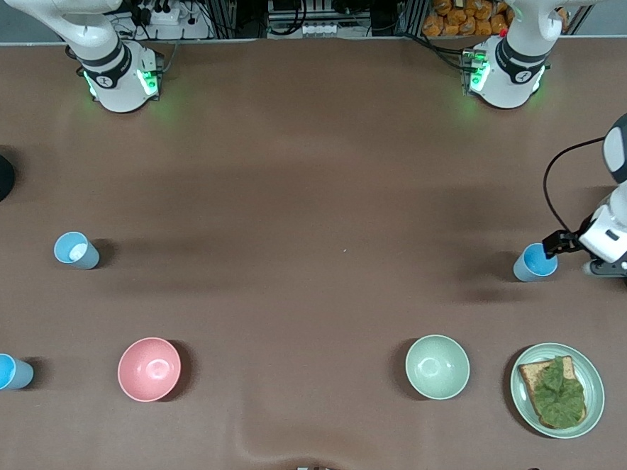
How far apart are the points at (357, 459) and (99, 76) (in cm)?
107.4
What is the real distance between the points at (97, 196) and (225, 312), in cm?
46.0
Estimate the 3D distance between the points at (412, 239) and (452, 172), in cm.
21.9
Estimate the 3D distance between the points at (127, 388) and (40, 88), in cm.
90.1
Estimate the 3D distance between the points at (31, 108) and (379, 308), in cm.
109.1
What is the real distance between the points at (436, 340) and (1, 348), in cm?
98.3
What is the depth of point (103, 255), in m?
1.14
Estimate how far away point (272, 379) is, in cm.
102.7
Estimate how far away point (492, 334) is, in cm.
104.6
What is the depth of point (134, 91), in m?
1.24
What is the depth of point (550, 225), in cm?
114.7
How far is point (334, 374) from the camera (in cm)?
102.7
